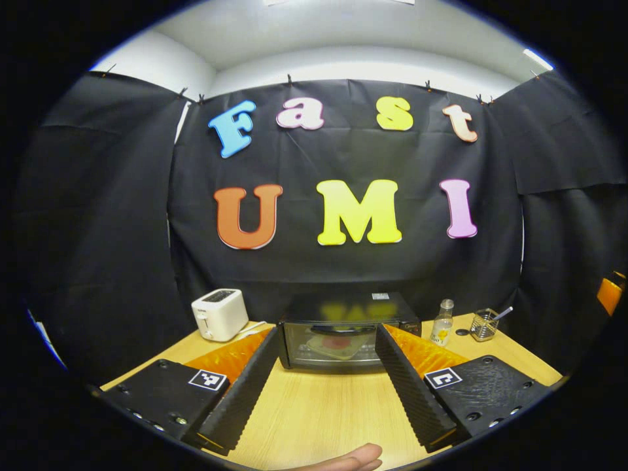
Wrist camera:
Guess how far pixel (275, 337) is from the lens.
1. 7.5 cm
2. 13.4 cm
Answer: 2
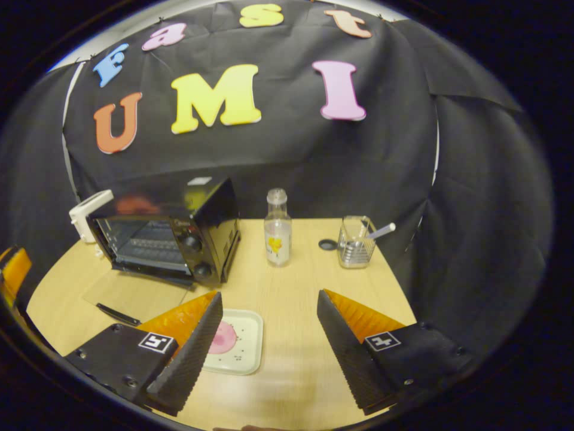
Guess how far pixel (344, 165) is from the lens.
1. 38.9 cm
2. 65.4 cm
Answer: 2
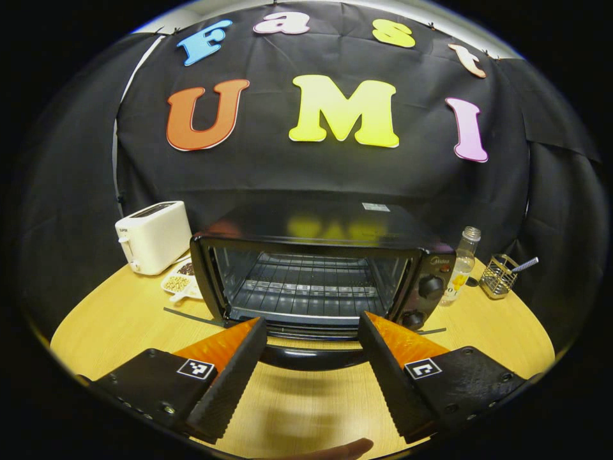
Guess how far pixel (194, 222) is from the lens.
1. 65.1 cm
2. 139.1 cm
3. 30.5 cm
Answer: 1
